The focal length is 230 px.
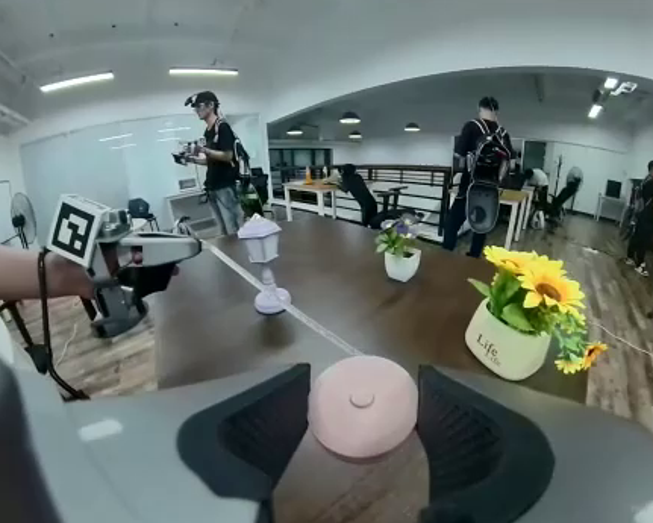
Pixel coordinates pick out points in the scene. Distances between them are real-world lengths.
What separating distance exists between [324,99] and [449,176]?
8.567 feet

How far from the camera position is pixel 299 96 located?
3958mm

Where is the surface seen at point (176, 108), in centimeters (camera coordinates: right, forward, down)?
(-319.5, 383.0, -305.9)

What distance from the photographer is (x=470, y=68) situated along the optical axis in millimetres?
1656

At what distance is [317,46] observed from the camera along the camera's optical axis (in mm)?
3144

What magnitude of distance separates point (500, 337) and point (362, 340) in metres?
0.21

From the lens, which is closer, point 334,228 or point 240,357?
point 240,357

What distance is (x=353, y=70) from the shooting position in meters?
2.81

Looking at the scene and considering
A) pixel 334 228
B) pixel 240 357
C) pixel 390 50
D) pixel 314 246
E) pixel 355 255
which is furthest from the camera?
pixel 390 50

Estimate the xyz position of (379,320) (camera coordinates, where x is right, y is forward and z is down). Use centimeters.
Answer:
(9.7, 41.0, 11.1)

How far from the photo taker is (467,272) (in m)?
0.54

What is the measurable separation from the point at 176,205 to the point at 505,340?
5.17m

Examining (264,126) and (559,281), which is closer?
(559,281)

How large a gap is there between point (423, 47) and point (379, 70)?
70.8 cm

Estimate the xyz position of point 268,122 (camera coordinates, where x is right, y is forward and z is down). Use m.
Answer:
(-1.484, 5.021, -3.345)

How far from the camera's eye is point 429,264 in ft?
1.97

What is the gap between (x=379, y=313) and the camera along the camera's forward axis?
430mm

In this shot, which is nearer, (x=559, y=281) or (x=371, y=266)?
(x=559, y=281)

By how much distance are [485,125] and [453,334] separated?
1.96 metres

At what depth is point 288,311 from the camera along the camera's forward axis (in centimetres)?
45.9

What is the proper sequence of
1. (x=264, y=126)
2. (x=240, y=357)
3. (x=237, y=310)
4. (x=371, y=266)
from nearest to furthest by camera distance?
(x=240, y=357), (x=237, y=310), (x=371, y=266), (x=264, y=126)

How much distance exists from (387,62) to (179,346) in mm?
3579

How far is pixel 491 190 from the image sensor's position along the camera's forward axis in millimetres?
1577
